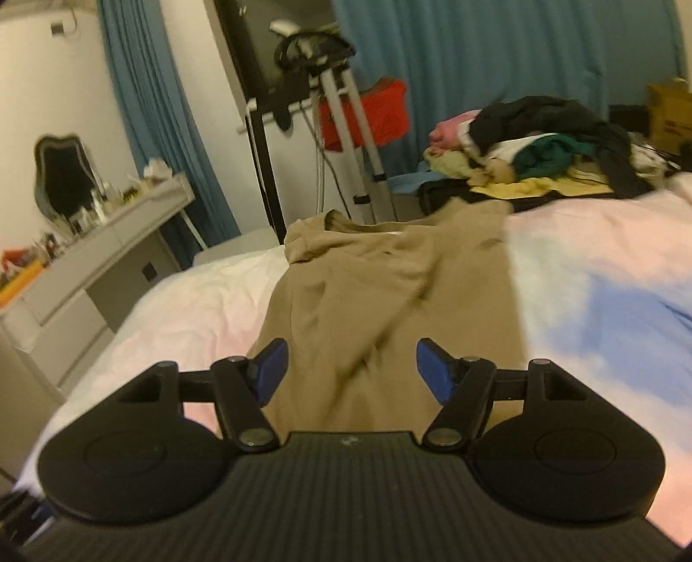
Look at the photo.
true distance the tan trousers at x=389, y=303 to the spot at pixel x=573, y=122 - 36.1 in.
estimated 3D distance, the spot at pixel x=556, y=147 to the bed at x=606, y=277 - 28.1 in.
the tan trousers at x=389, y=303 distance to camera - 12.0 in.
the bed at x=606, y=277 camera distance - 10.2 in.
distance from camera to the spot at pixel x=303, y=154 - 58.7 in.
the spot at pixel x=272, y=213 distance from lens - 40.9 in.
